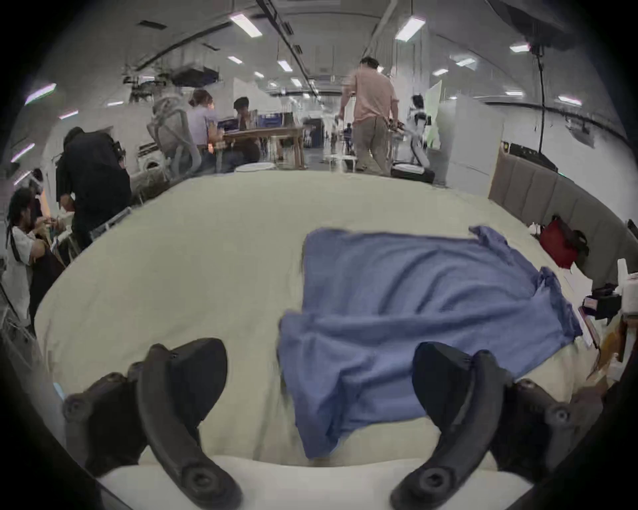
Pick the nearer of the spot at pixel (247, 114) and the spot at pixel (450, 186).
The spot at pixel (247, 114) is closest.
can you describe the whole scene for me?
a rumpled blue cloth lies on a big surface covered in pale fabric, with two dark gripper parts in the foreground. behind it is a large bright room where several people are standing or sitting around desks and equipment. a grey padded panel and a red bag are off to the right.
Work out how far the spot at pixel (263, 192) is from the spot seen at (414, 310). A rough figure will do.
That's roughly 23 inches.
how far between the spot at pixel (314, 103) and the spot at pixel (232, 236)
A rough figure will do.
Best guess: 302 inches.
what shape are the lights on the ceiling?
they're long, thin rectangles.
Are the camera and the spot seen at (414, 310) more than 13 inches apart? Return a boolean.
false
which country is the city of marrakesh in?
marrakesh is in morocco.
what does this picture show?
it's a fisheye view of a blue piece of fabric on a pale covered surface, in a busy workspace with people in the background.
